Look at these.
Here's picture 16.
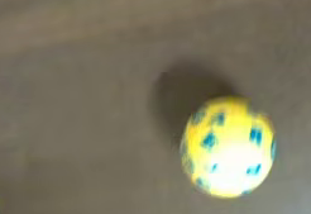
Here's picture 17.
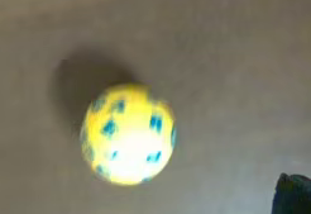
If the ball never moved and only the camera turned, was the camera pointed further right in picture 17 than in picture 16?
yes
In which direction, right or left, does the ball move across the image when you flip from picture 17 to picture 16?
right
